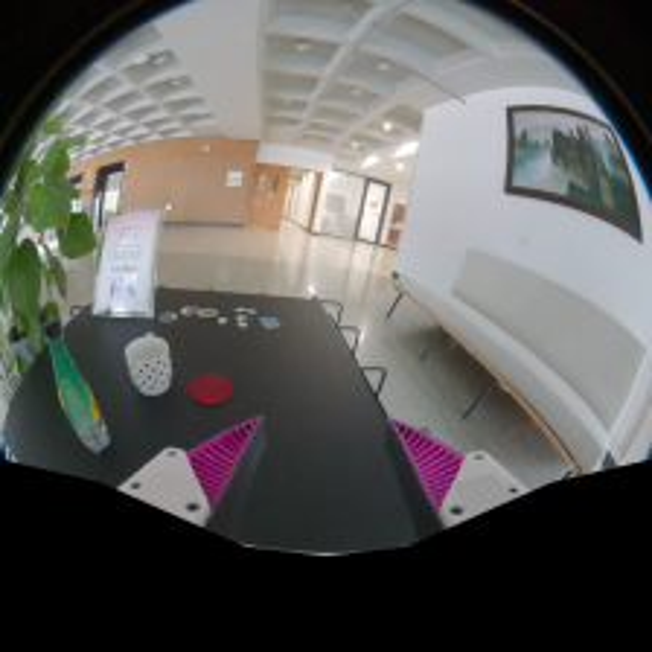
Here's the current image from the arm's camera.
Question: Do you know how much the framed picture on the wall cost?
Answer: No, I can't tell its price just by looking at it.

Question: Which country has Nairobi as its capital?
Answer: Kenya

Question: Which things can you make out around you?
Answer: I can make out a green bottle, a spotted white cup, a red round coaster-like disc, a sign in a stand, some small flat pieces, a dark table, a leafy plant, a padded bench and a framed picture.

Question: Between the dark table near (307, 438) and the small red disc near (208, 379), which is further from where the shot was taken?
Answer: The small red disc

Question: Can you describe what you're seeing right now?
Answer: I see a dark table with a few items on it in a bright, spacious lobby, with a long pale bench and a framed picture along the white wall to the right.

